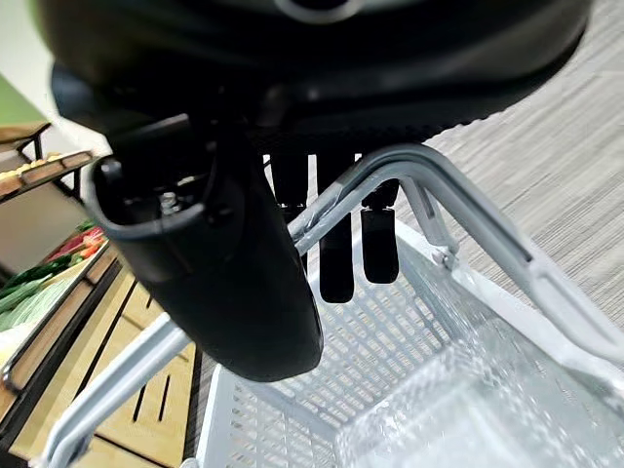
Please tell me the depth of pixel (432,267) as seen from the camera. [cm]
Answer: 25 centimeters or so.
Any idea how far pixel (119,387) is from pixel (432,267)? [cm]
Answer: Roughly 23 centimeters.
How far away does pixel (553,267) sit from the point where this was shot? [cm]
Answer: It's 9 centimeters away.
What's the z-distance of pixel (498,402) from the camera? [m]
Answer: Pixel (498,402) sits about 0.30 meters away.
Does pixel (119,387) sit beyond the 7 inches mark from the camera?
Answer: no
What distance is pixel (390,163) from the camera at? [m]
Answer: 0.09 meters from the camera.
